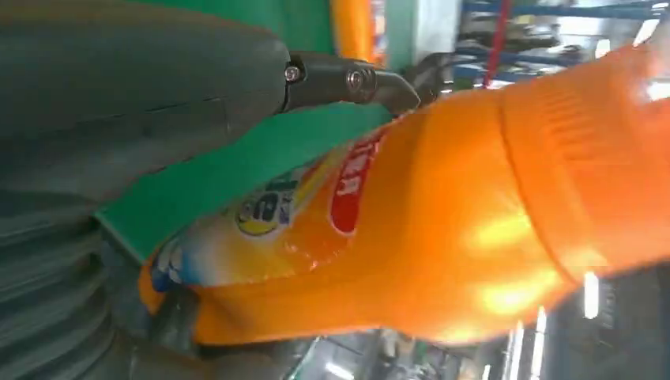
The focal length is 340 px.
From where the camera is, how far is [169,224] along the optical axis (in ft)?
1.037

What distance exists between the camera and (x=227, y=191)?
0.376m

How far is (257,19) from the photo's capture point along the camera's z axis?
0.351m

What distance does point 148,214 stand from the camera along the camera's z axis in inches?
11.53
